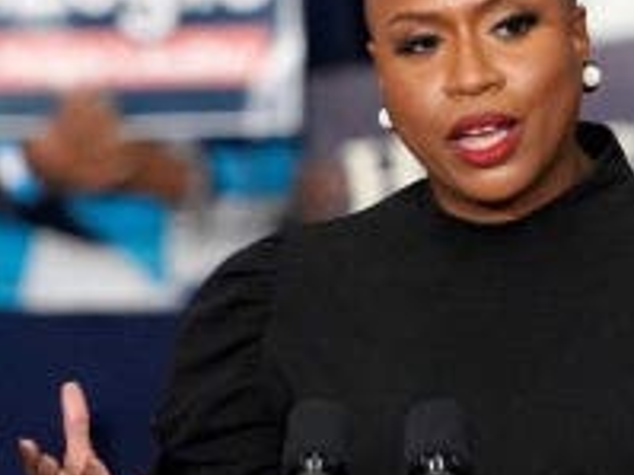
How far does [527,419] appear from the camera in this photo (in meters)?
8.11

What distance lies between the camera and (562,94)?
26.8ft

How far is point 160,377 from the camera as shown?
44.0 feet

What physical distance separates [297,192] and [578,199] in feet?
16.9

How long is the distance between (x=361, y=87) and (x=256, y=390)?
4859 millimetres

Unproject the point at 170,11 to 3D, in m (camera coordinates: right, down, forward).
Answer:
(-0.22, -0.35, 13.41)

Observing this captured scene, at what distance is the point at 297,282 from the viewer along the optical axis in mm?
8492

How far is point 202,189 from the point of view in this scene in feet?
44.1

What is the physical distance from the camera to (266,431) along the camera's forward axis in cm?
844

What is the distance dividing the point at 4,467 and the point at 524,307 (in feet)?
17.9

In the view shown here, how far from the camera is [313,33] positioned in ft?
45.1

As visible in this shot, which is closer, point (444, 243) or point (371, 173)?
point (444, 243)

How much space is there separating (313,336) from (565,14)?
0.44 meters

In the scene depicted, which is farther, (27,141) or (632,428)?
(27,141)

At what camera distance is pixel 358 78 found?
13320mm

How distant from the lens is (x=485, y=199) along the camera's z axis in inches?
323

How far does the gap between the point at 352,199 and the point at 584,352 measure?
508 cm

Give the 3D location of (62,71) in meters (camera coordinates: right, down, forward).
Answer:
(-0.39, -0.26, 13.48)

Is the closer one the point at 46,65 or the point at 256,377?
the point at 256,377

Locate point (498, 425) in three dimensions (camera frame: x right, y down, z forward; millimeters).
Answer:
(168, 174, 8102)

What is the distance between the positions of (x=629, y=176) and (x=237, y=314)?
0.41 metres
